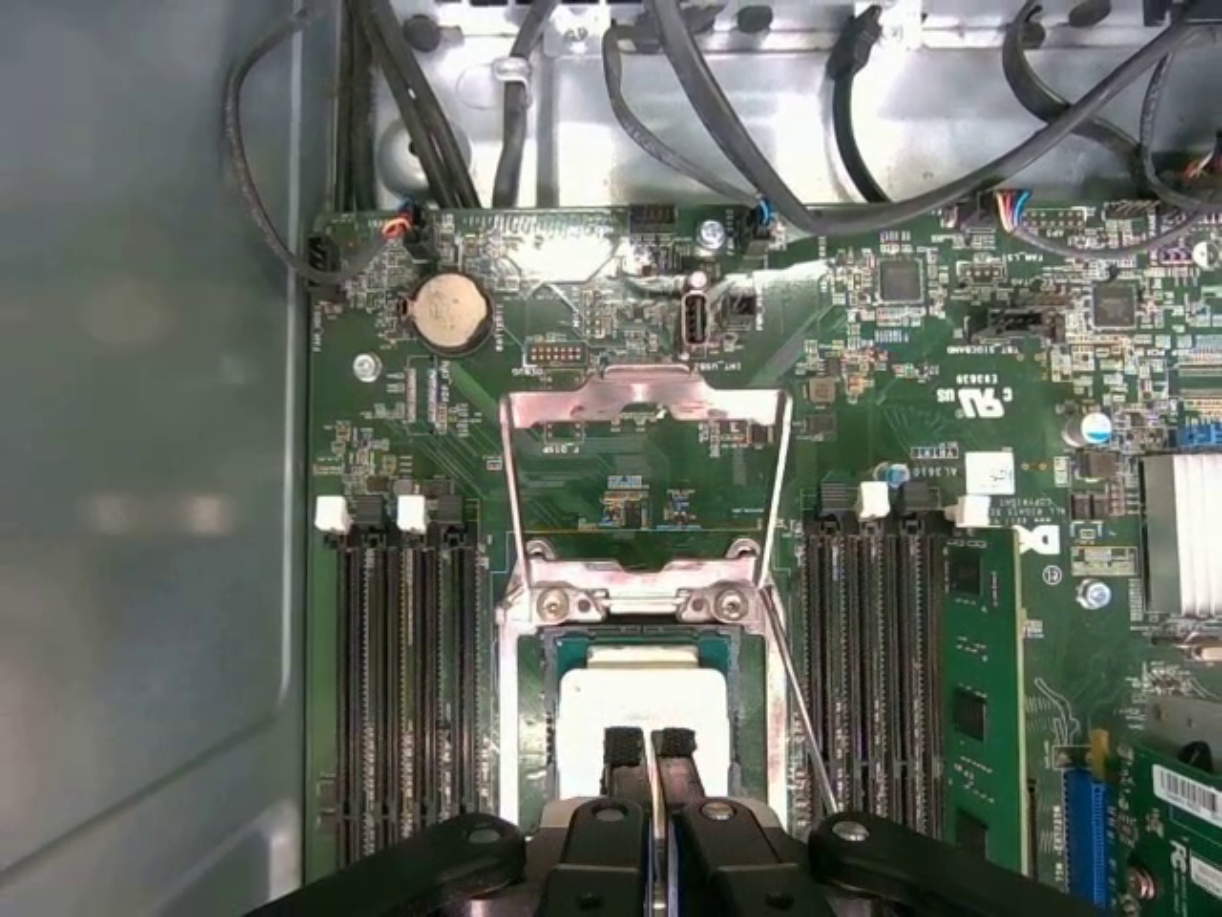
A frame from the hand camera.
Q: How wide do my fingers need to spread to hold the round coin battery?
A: Roughly 0.9 in
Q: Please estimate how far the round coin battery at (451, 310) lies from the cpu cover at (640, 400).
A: Roughly 2.2 in
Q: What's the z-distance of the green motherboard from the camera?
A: Roughly 8.1 in
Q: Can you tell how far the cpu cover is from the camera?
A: Roughly 7.7 in
